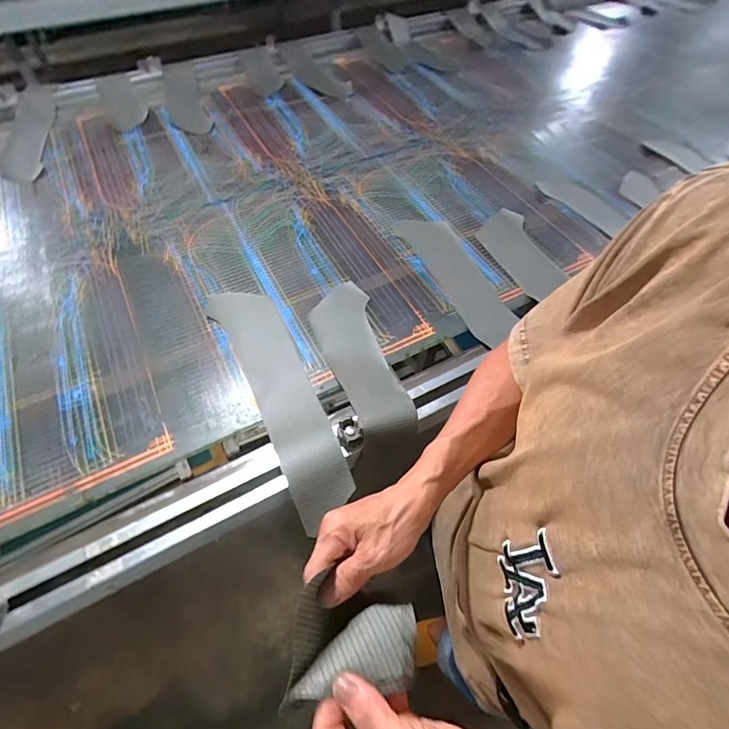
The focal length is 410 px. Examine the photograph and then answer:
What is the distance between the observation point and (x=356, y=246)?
0.809m

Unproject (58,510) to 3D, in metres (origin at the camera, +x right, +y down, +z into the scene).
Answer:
(-0.398, 0.189, 0.530)

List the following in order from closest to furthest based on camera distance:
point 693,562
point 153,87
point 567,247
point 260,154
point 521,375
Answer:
point 693,562, point 521,375, point 567,247, point 260,154, point 153,87

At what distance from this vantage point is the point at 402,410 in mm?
589

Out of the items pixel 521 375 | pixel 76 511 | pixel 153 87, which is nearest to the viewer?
pixel 521 375

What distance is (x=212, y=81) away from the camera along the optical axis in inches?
46.35

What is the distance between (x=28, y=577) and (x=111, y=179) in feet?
2.678

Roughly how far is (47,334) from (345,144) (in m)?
0.760

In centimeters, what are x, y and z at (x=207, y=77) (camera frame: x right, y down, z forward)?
(-45.0, -82.0, 116.6)

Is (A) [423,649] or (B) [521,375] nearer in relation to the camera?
(B) [521,375]

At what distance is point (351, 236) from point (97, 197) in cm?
56.0

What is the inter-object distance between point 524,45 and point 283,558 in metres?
1.643

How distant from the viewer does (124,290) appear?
0.740 m

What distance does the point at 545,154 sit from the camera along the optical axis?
37.55 inches

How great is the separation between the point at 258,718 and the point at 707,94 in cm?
206.3

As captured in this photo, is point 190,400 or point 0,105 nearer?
point 190,400

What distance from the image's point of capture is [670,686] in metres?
0.176

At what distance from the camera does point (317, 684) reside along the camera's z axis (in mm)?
287

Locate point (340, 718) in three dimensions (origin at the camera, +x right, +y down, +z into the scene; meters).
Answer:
(-0.017, 0.243, 0.282)

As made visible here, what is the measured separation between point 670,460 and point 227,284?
712mm

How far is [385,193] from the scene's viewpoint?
0.893 meters

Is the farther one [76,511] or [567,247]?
[567,247]

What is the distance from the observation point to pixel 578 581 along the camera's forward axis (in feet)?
0.762
